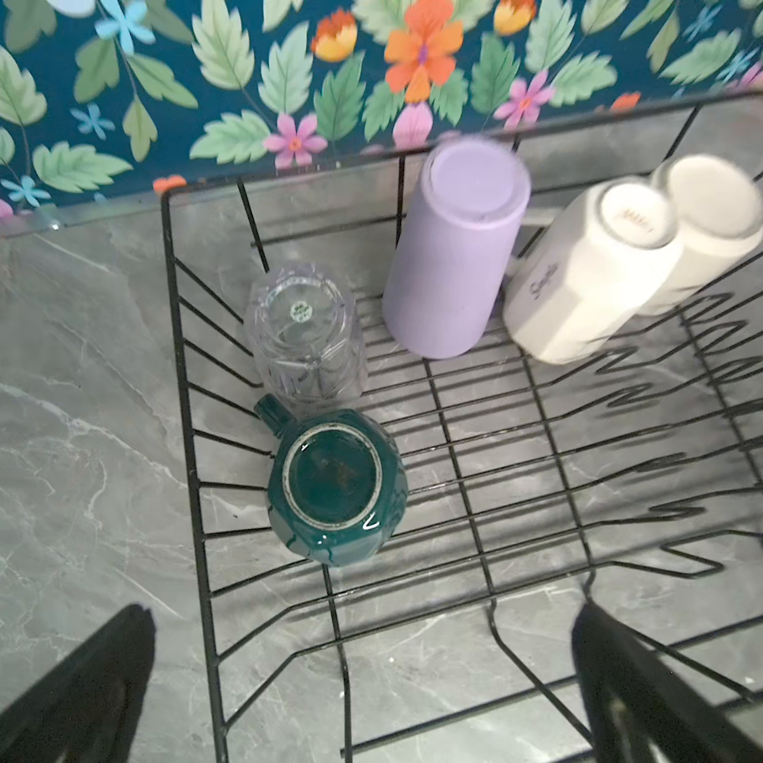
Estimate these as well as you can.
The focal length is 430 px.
- Rotate the picture 270 degrees clockwise. Does the lilac tumbler end up above or below the green mug?
- Above
- Suppose a calibration error shifted a marker from the lilac tumbler to the green mug. In which direction is the shift, right or left?
- Left
- Which of the lilac tumbler or the green mug would a wiper moving downward from the image's top border reach sooner?
- The lilac tumbler
- Discarding the one that sits lower in the picture, which of the green mug or the lilac tumbler is kept?
- The lilac tumbler
